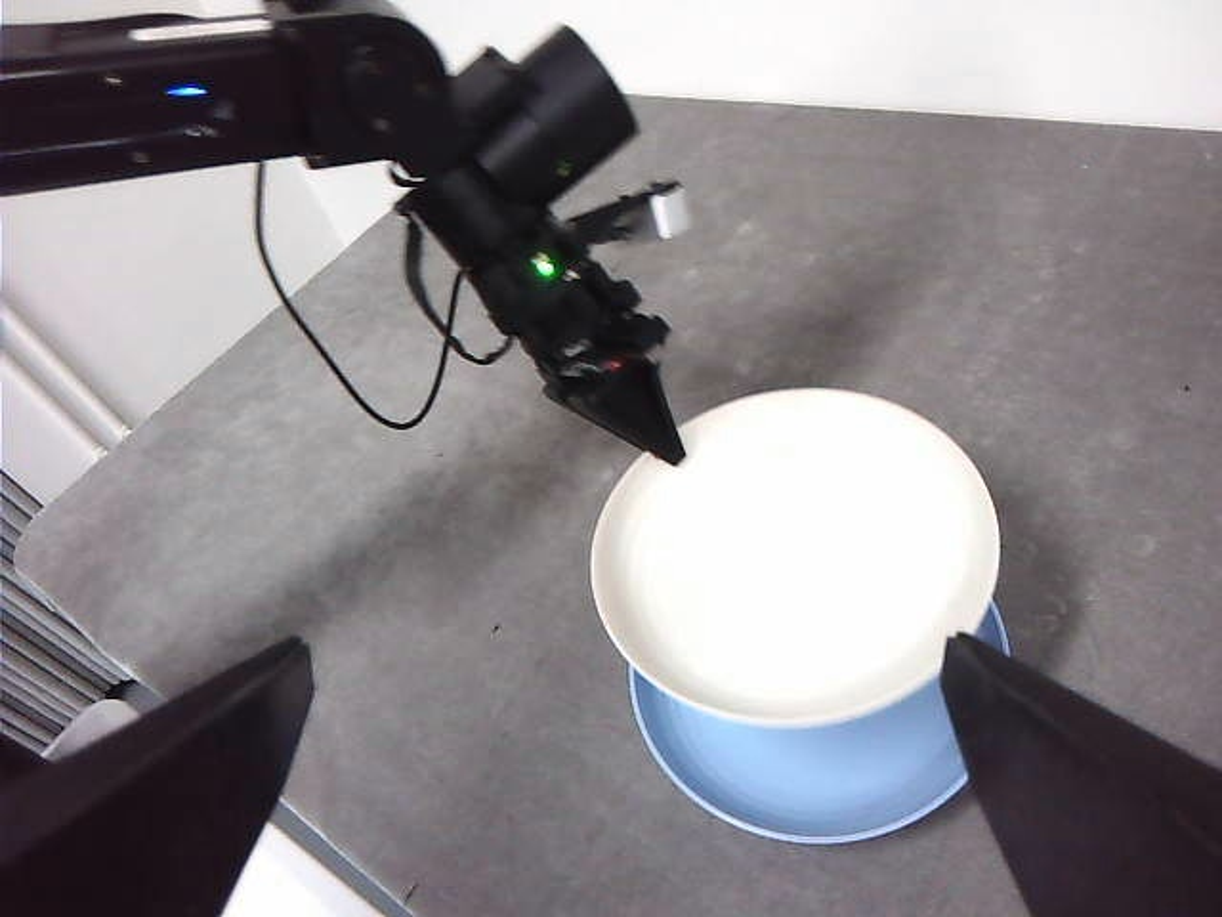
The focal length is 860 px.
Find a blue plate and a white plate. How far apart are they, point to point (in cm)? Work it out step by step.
Blue plate: at (860, 778), depth ≈ 43.2 cm
White plate: at (783, 577), depth ≈ 44.7 cm
Gap across the image ≈ 10.4 cm
Depth gap = 44.7 − 43.2 = 1.5 cm
Distance = √(gap across the image² + depth gap²) = √(10.4² + 1.5²) = 10.5 cm
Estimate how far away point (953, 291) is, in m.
0.644
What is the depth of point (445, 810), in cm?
48.5
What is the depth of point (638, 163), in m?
0.886
